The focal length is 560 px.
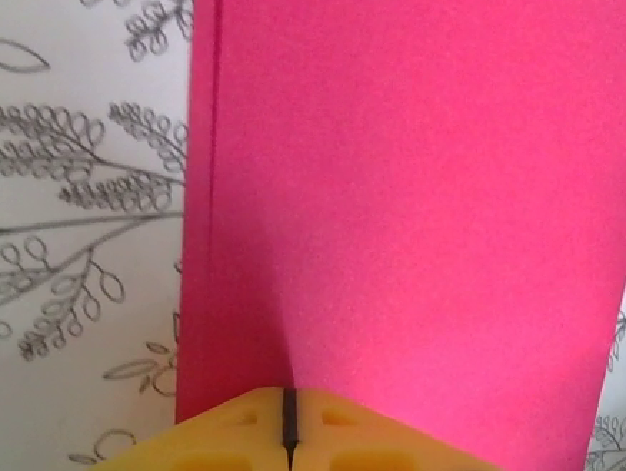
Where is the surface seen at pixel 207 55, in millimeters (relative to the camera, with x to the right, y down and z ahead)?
(-15, -25, 76)

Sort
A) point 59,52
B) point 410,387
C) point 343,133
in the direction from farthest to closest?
point 410,387 > point 343,133 > point 59,52

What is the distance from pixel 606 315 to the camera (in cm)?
13.0

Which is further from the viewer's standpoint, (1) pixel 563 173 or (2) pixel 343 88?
(1) pixel 563 173

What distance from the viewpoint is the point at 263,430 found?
3.02 inches

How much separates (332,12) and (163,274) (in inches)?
1.81

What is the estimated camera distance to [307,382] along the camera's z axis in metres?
0.097

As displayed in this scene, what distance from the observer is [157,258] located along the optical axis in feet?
0.263

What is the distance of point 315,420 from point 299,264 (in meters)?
0.024

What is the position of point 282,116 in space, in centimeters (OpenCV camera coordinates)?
(-0.5, -1.8, 8.2)

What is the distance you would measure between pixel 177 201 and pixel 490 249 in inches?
2.41

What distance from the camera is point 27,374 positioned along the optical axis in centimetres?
7.6

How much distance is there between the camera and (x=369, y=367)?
0.336ft

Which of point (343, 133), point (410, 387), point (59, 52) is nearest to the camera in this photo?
point (59, 52)

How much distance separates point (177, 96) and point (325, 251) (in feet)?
0.112

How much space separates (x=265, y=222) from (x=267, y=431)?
0.099ft

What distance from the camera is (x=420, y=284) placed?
0.103m

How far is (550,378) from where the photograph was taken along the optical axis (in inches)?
4.97

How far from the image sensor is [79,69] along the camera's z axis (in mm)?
69

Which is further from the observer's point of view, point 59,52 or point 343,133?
point 343,133

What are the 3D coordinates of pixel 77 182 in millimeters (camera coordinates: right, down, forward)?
(-32, -7, 73)

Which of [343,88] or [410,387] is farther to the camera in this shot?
[410,387]

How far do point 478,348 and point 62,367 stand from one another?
77 millimetres
